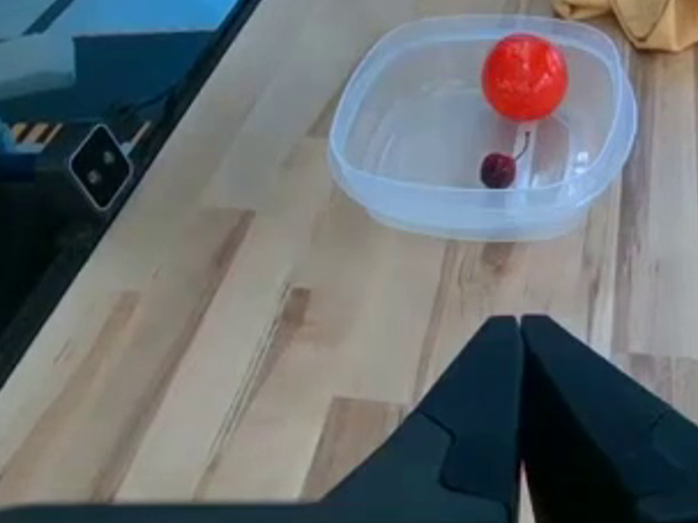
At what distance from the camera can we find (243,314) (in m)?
0.431

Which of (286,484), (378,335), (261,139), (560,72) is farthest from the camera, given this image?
(261,139)

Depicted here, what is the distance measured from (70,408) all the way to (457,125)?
0.286 metres

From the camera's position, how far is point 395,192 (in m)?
0.424

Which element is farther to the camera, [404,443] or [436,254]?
[436,254]

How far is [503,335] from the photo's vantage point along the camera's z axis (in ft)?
0.316

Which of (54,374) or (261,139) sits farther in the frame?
(261,139)

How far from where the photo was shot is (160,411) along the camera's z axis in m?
0.401

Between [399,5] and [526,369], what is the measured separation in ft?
1.894

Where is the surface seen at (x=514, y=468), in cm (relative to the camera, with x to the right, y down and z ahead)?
(1.5, 1.8, 6.5)

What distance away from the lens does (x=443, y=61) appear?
0.537 m

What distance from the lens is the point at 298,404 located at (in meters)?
0.386

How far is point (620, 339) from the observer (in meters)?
0.368

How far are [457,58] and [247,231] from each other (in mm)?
200

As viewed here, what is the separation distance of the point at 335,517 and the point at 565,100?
0.487 m

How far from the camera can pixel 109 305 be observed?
0.458 metres

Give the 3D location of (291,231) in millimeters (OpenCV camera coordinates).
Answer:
(-33, -19, 466)

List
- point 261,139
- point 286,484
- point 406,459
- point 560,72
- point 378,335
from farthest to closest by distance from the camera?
point 261,139, point 560,72, point 378,335, point 286,484, point 406,459

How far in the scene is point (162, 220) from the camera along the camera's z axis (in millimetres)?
497

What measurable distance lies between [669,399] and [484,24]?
31.4 centimetres

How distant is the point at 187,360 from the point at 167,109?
0.217 metres

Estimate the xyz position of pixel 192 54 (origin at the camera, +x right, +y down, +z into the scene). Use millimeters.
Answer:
(-128, -173, 636)
